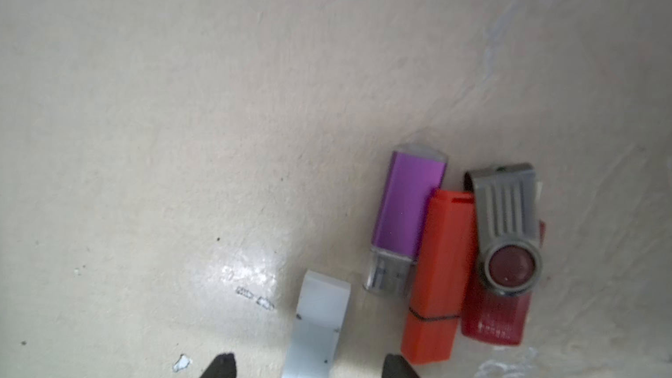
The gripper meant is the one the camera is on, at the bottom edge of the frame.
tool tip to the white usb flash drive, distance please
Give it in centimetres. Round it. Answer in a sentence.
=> Measured from the fingertips, the white usb flash drive is 2cm away.
